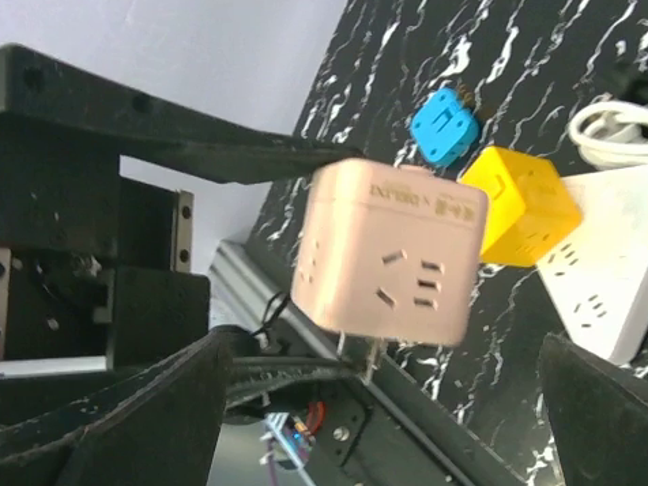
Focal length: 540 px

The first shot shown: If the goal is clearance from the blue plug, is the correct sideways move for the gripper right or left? Left
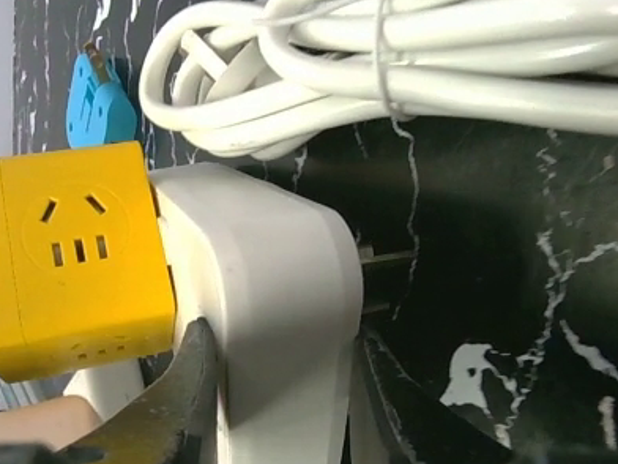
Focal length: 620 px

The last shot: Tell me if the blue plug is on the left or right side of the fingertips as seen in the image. Left
